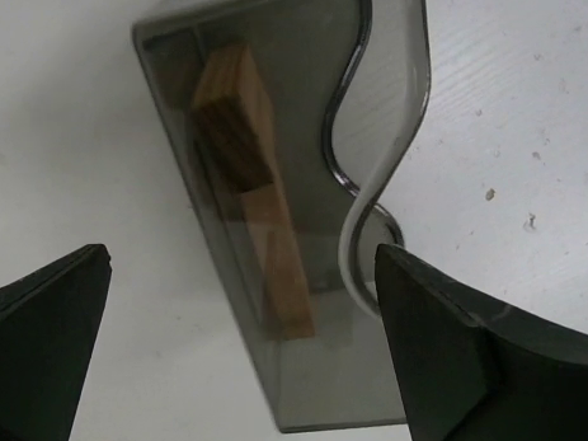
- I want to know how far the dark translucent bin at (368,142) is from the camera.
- Approximately 205 millimetres.
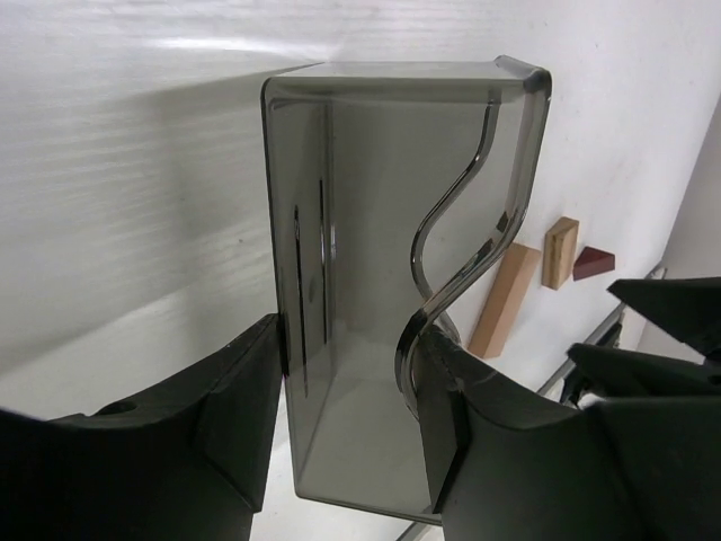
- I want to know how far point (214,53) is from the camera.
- Approximately 131 millimetres.
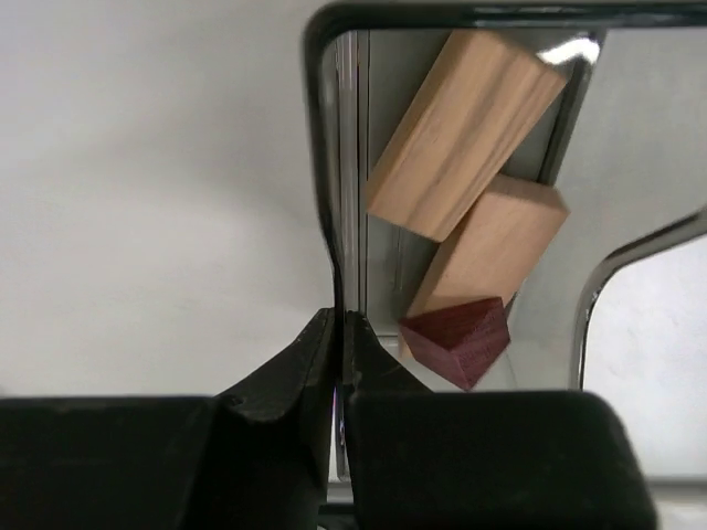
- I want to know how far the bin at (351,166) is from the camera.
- Approximately 154 millimetres.
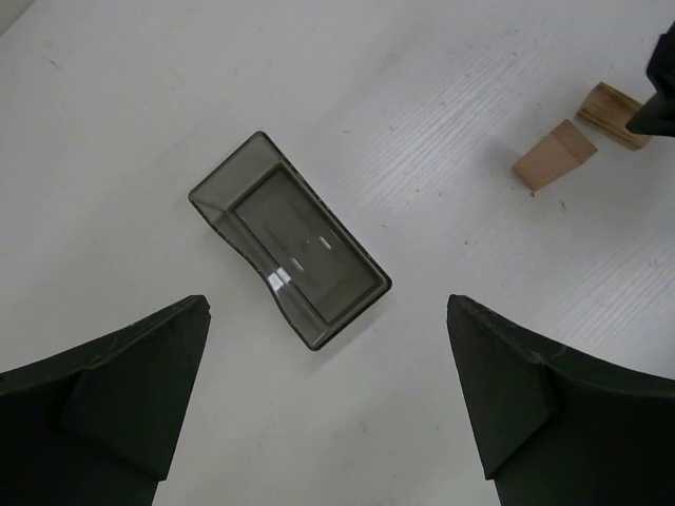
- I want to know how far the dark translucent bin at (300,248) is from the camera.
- Approximately 376 millimetres.
